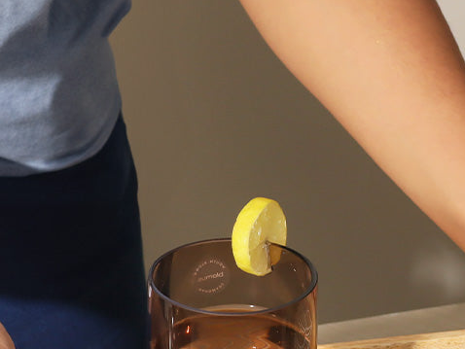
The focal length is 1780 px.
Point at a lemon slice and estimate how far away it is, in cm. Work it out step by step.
Position in the image: (259, 235)
Edges: (251, 274), (267, 197)
Apparent span = √((267 − 251)² + (274 − 197)²) = 79 px
Physical span ≈ 4.0 cm
Distance from the camera = focal length × physical span ÷ apparent span = 1780 × 4.0 ÷ 79 = 90.1 cm
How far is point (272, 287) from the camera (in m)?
0.921
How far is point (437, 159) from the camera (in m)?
1.096
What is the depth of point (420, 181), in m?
1.108
